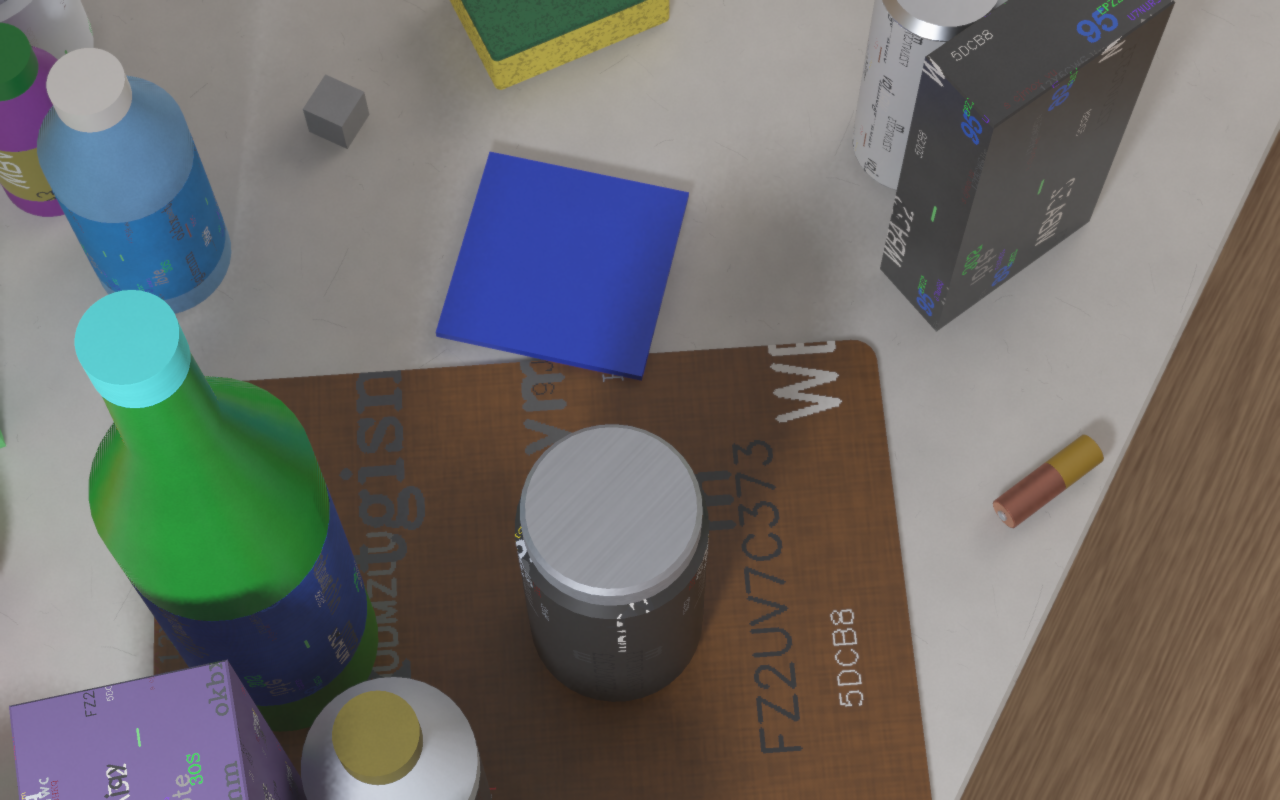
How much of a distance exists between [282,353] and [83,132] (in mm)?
148

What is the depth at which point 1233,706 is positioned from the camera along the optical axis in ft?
5.06

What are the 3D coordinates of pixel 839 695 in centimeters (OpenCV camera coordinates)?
(8.1, 12.0, 90.2)

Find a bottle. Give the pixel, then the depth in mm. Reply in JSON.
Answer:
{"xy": [131, 181], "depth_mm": 875}

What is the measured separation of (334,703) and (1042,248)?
379 millimetres

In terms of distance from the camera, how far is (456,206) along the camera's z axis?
0.99 m

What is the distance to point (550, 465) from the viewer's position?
79.4cm

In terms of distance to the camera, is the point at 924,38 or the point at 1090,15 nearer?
the point at 1090,15

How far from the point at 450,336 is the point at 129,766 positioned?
31.8 cm

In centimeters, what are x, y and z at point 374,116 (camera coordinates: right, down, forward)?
(-12.2, -13.0, 101.2)

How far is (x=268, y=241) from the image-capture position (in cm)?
98.7

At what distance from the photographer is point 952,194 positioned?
86.9cm

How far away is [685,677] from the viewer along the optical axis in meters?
0.91

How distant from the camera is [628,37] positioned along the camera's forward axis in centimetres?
102.5

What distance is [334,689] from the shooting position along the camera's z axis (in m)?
0.87

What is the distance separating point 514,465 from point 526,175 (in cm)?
13.8

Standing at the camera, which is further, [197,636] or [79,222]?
[79,222]

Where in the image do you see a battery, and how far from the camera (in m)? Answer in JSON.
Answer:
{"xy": [1048, 481], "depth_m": 0.926}

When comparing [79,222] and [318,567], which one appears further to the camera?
[79,222]
